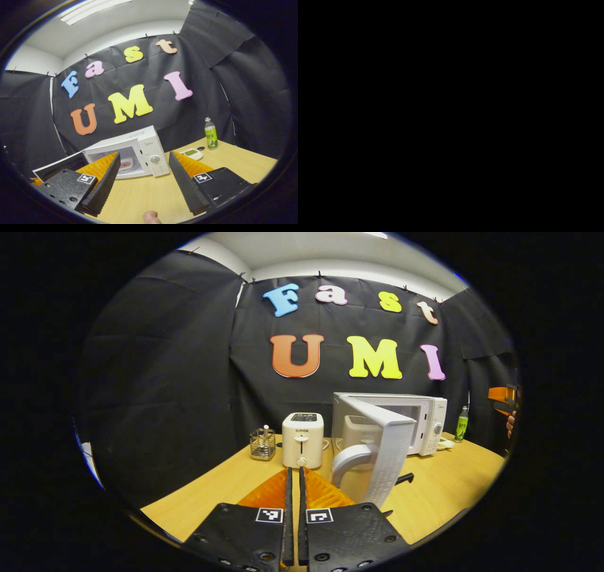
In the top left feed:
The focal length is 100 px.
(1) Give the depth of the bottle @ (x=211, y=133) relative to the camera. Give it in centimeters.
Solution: 44.6
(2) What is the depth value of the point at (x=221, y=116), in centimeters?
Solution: 73.6
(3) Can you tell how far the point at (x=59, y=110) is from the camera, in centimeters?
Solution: 75.2
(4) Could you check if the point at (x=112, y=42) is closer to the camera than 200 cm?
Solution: yes
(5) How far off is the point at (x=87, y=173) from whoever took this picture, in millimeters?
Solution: 70
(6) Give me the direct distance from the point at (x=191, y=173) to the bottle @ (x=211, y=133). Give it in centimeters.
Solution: 46.7
